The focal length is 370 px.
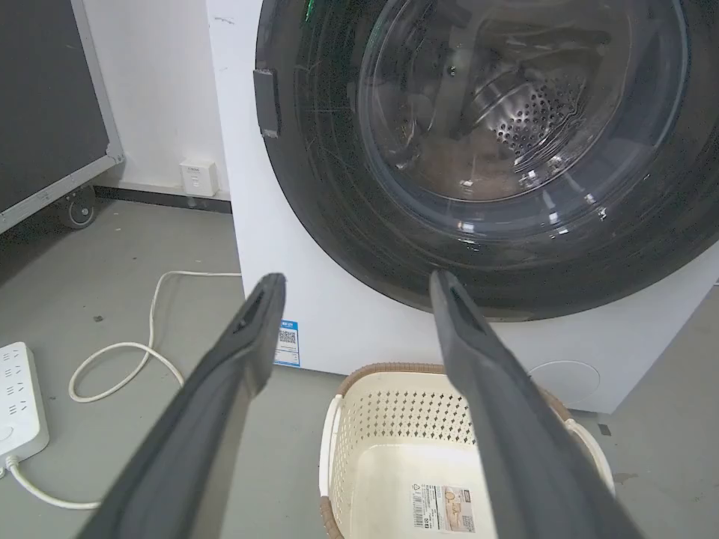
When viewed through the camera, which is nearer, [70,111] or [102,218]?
[70,111]

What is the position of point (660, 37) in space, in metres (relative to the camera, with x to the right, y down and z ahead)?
(0.277, -0.214, 0.315)

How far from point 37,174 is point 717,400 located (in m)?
1.517

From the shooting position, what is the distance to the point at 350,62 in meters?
0.360

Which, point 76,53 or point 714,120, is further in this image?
point 76,53

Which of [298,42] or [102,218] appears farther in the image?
[102,218]

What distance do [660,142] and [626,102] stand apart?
53 millimetres

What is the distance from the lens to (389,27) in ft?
1.154

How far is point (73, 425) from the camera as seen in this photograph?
57.7 cm

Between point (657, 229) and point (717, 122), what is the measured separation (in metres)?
0.109

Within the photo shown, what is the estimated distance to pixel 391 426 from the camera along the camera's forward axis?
563 mm

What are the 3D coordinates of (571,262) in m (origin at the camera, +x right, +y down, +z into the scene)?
(0.239, -0.008, 0.408)

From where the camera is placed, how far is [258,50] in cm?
33.6

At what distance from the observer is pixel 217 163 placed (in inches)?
41.81

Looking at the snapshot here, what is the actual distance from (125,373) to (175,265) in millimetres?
333

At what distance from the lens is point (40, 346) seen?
0.700 metres

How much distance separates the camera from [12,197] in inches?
30.49

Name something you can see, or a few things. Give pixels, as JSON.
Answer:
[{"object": "machine", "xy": [242, 223]}]
